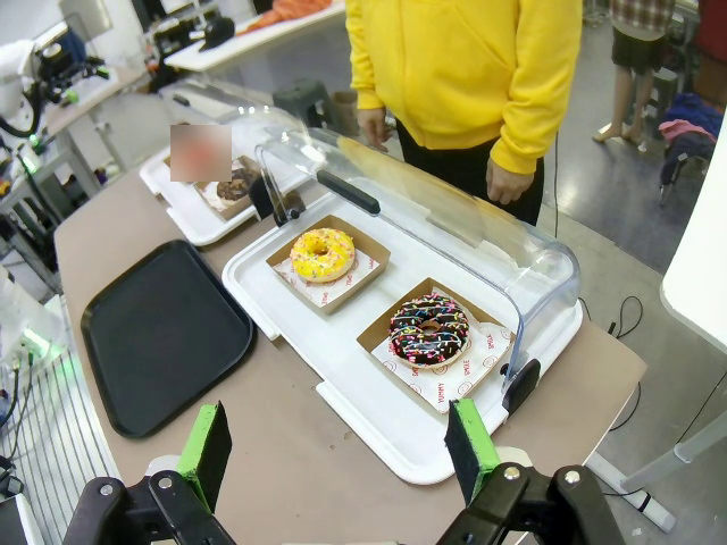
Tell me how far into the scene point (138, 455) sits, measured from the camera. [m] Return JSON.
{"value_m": 0.473}
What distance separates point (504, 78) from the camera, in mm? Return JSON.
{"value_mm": 571}
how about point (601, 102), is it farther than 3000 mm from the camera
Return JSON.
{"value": false}
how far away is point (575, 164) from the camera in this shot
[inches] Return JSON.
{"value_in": 72.0}
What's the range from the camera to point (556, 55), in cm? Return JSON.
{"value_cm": 49.2}
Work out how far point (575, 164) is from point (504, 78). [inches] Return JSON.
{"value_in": 61.1}
